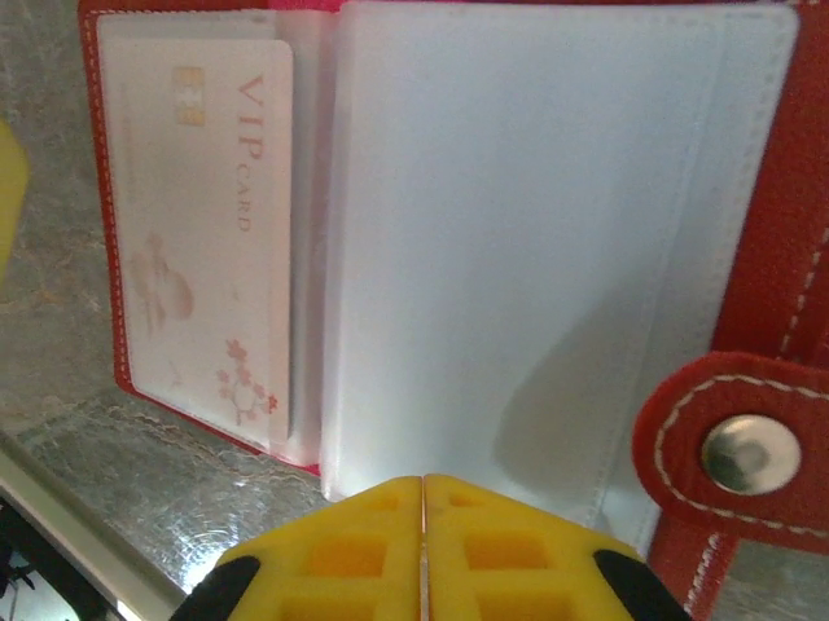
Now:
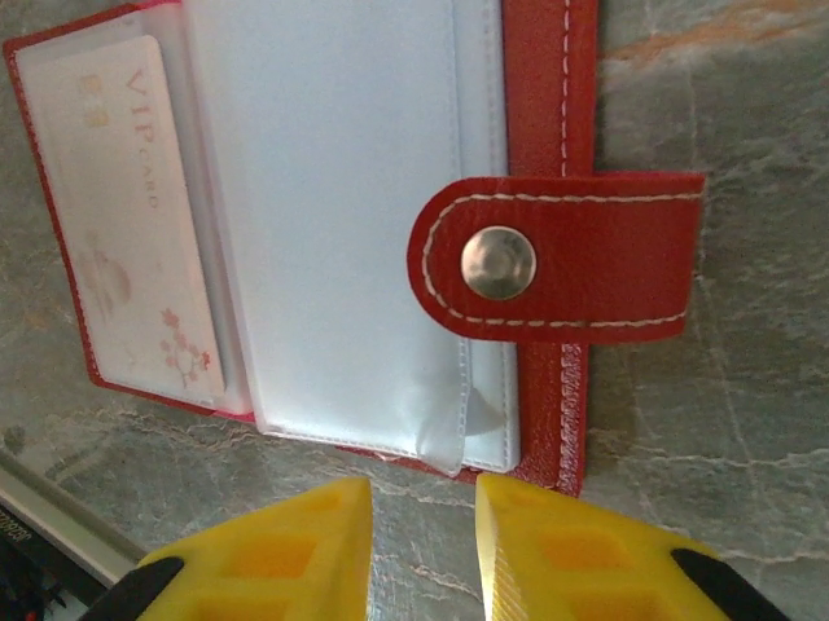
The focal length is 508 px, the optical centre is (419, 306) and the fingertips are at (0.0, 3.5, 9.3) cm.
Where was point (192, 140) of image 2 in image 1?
[308, 170]
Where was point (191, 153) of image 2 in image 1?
[304, 184]
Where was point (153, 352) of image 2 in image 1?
[206, 378]
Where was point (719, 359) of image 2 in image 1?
out of view
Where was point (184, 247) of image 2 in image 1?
[273, 282]
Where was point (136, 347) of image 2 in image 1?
[185, 367]
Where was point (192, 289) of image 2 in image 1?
[272, 328]
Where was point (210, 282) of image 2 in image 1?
[296, 327]
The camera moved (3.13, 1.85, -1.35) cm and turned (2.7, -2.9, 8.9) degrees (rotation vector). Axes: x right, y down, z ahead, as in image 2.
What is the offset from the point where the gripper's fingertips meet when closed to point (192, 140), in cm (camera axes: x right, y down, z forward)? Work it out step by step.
Match in image 1: (308, 170)
Lens distortion: small
With the camera's turn undone = (308, 170) rotated by (-2.7, 2.9, -8.9) degrees = (318, 213)
Shift in x = 318 − 192 = 126 px
Pixels from centre = 318 − 419 = -101 px
Depth = (focal length × move right − pixels from centre × move ahead) / shift = (508 × 3.13 − (-101) × (-1.35)) / 126 = (1590.04 − 136.35) / 126 = 1453.69 / 126 = 11.5 cm
Right of the camera = (x − centre x) × depth / focal length = (192 − 419) × 11.5 / 508 = -5.1 cm
Down from the camera = (y − centre y) × depth / focal length = (140 − 306) × 11.5 / 508 = -3.8 cm
From the fingertips = (right, down, depth) − fingertips = (-5.1, -3.8, 11.5) − (0.0, 3.5, 9.3) = (-5.1, -7.3, 2.2) cm
Between the fingers? no
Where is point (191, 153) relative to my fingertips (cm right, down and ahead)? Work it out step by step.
Match in image 1: (304, 184)
Lens distortion: small
With the camera's turn undone = (304, 184) rotated by (-2.7, 2.9, -8.9) degrees = (316, 227)
Shift in x = 316 − 191 = 125 px
Pixels from centre = 316 − 419 = -103 px
Depth = (focal length × move right − pixels from centre × move ahead) / shift = (508 × 3.13 − (-103) × (-1.35)) / 125 = (1590.04 − 139.05) / 125 = 1450.99 / 125 = 11.6 cm
Right of the camera = (x − centre x) × depth / focal length = (191 − 419) × 11.6 / 508 = -5.2 cm
Down from the camera = (y − centre y) × depth / focal length = (153 − 306) × 11.6 / 508 = -3.5 cm
From the fingertips = (right, down, depth) − fingertips = (-5.2, -3.5, 11.6) − (0.0, 3.5, 9.3) = (-5.2, -7.0, 2.3) cm
Between the fingers? no
